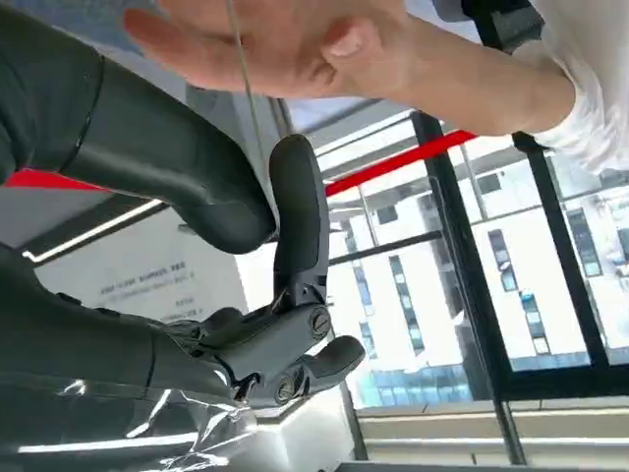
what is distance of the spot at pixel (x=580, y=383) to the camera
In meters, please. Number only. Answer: 3.002
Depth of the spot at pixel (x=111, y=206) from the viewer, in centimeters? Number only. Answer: 376.7
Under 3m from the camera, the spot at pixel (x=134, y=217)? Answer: No
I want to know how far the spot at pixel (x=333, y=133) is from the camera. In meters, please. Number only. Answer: 3.475
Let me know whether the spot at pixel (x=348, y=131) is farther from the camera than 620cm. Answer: No
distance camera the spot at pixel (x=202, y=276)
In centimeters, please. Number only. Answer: 319.5
